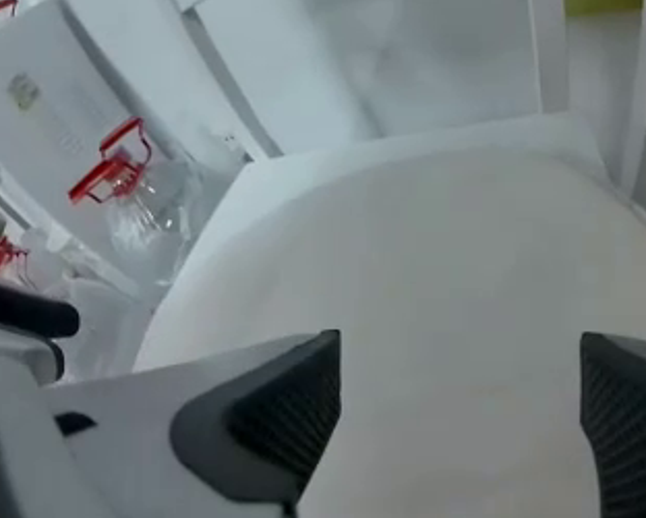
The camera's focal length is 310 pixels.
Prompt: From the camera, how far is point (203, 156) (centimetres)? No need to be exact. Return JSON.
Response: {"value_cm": 72}

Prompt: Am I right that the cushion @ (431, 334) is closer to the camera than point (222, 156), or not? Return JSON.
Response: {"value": true}

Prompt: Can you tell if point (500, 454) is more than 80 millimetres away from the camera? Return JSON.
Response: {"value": true}

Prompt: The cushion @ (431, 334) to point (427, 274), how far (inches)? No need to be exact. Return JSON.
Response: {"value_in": 1}

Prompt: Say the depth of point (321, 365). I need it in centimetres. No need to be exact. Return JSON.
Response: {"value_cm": 9}

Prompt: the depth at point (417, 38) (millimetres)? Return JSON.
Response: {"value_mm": 321}

